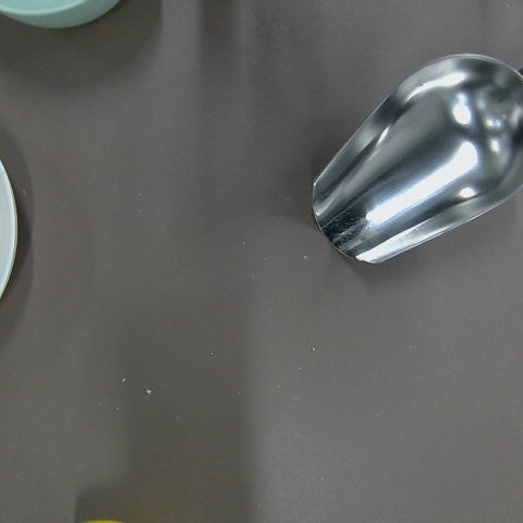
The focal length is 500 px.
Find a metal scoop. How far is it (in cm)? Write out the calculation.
Position in the image: (451, 144)
Edges: (430, 63), (502, 201)
Size in the image = √((502 − 430)² + (201 − 63)²) = 156 px
Real size ≈ 9.6 cm
Depth = focal length × real size ÷ size in the image = 500 × 9.6 ÷ 156 = 30.8 cm
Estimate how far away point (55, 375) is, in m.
0.355
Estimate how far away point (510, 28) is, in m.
0.347
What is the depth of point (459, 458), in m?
0.333
